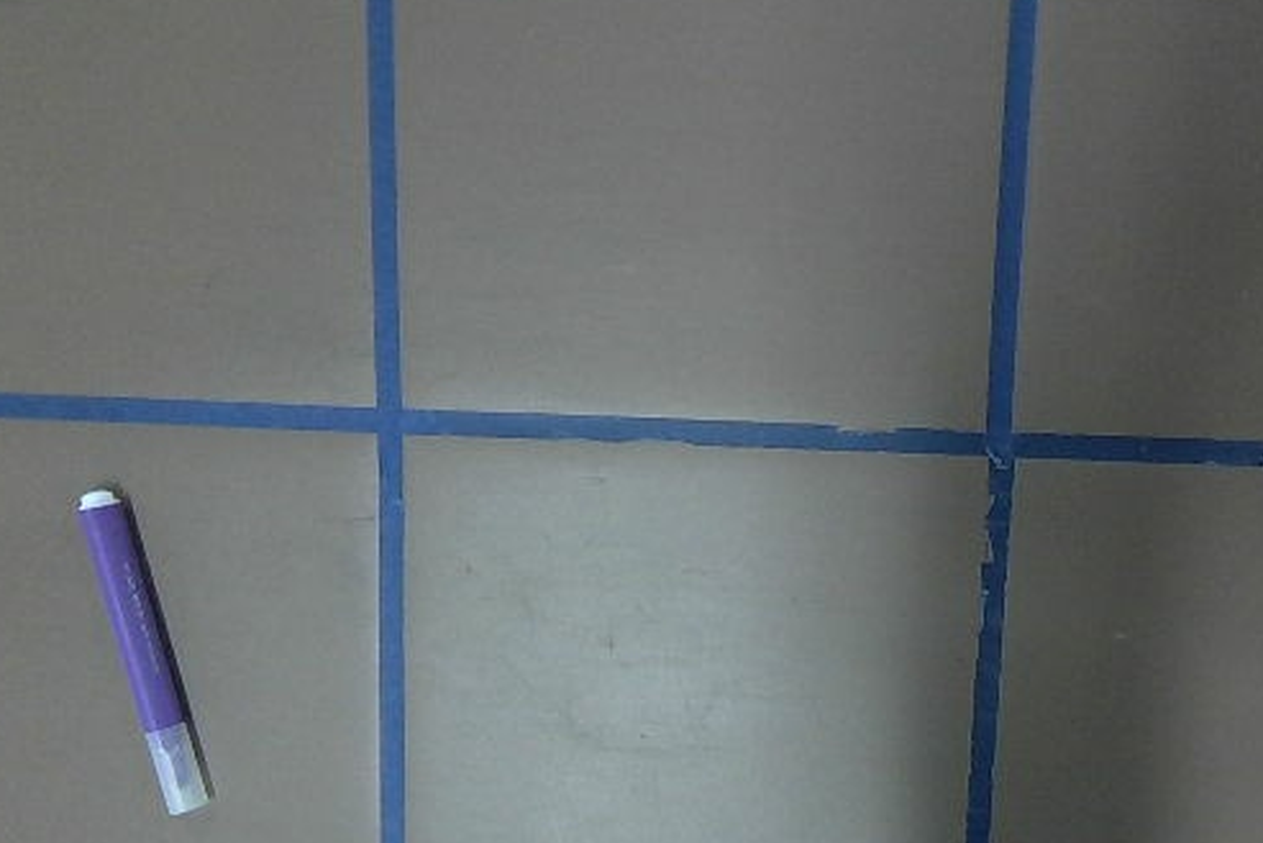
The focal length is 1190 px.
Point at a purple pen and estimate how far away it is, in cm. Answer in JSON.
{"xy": [114, 549], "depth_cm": 47.2}
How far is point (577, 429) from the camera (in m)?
0.468
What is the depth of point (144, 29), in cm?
45.2
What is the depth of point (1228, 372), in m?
0.456
